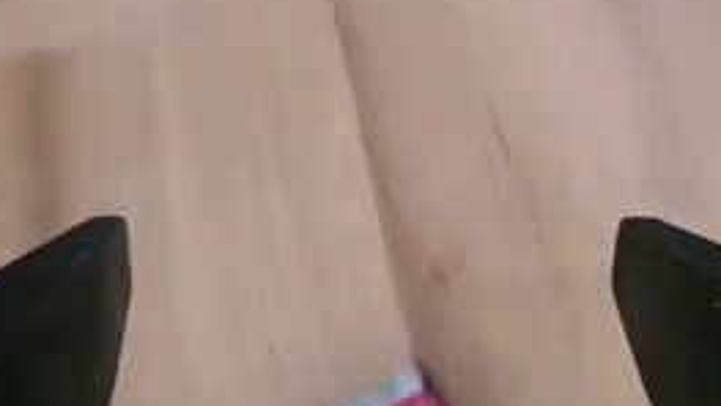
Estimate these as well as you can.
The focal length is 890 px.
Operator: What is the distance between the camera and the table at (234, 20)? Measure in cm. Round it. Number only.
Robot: 22
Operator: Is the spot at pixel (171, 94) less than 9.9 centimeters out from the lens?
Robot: No.
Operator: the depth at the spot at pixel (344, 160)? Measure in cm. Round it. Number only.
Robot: 21
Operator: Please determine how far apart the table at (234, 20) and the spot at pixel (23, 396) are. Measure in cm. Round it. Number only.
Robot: 16
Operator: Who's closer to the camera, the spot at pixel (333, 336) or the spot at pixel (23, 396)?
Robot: spot at pixel (23, 396)
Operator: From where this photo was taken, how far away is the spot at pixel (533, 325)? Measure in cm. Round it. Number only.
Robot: 20
